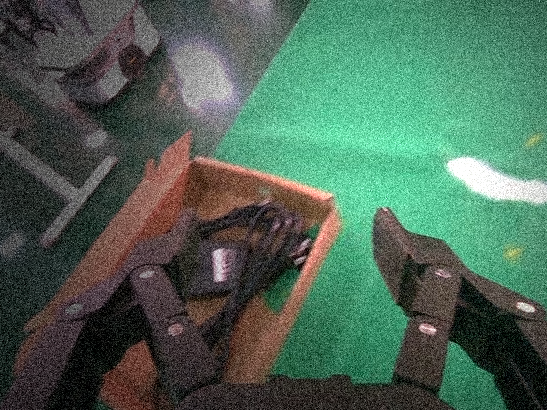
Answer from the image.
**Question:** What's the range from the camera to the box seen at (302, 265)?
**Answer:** 36.4cm.

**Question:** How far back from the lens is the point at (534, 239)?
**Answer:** 32.3cm.

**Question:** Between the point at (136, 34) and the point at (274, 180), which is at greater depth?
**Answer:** The point at (136, 34).

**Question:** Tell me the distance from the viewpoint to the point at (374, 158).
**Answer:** 41.7cm.

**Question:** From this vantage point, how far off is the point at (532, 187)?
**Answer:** 34.8cm.

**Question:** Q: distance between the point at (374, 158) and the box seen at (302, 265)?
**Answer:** 14.9cm.

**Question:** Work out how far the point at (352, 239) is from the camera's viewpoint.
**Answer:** 37.2cm.

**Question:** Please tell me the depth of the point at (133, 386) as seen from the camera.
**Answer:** 34.0cm.

